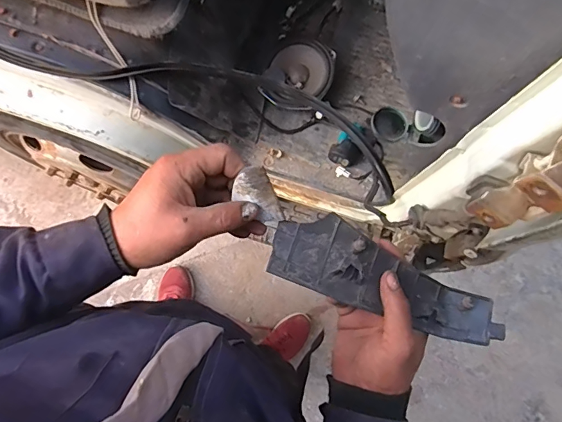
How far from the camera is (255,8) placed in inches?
34.05

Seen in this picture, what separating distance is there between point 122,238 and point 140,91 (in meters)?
0.44

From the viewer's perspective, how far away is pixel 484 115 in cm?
49.5

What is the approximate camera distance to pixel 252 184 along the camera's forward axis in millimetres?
378

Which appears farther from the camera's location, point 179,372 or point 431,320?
point 431,320

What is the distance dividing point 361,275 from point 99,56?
556mm

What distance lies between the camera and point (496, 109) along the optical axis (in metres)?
0.47

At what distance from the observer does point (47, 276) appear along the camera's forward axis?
1.128 ft

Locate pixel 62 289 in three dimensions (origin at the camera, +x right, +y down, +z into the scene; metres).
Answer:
(-0.173, 0.062, 0.349)

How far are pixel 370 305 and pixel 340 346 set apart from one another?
0.06 meters

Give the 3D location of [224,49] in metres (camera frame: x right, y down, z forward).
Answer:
(-0.108, -0.309, 0.842)

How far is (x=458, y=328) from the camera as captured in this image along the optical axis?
0.42 metres

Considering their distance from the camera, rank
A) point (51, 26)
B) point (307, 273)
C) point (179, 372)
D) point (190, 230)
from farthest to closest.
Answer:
1. point (51, 26)
2. point (307, 273)
3. point (190, 230)
4. point (179, 372)

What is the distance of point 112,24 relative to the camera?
2.218 ft

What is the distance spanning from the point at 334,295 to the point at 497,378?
1313mm

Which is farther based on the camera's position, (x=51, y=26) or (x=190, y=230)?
(x=51, y=26)

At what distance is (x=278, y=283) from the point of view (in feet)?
4.87

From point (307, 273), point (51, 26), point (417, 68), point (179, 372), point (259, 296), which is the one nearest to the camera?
point (179, 372)

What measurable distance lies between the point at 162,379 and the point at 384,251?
24.2 cm

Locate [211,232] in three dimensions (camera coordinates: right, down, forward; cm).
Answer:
(-5.8, 1.8, 36.7)

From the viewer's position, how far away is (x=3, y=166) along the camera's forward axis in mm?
1616

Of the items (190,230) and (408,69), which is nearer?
(190,230)

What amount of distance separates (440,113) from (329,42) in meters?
0.52
